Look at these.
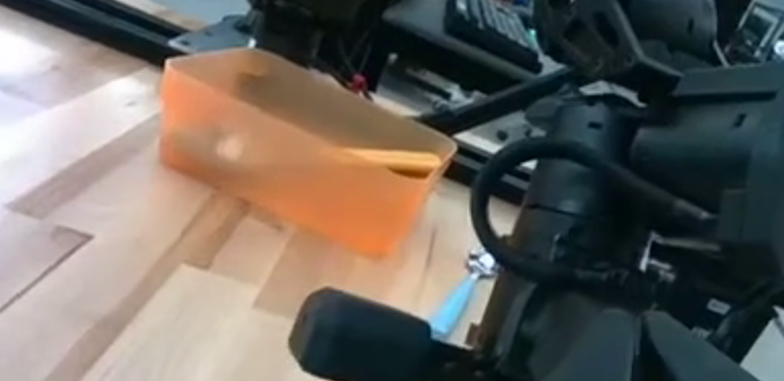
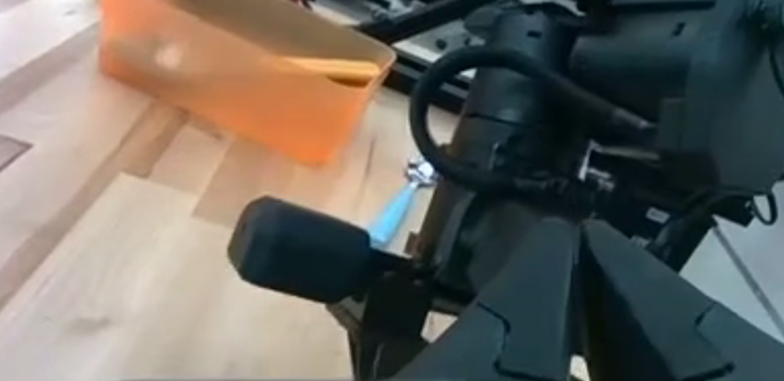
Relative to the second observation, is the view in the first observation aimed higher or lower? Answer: higher
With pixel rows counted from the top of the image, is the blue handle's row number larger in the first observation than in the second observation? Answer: yes
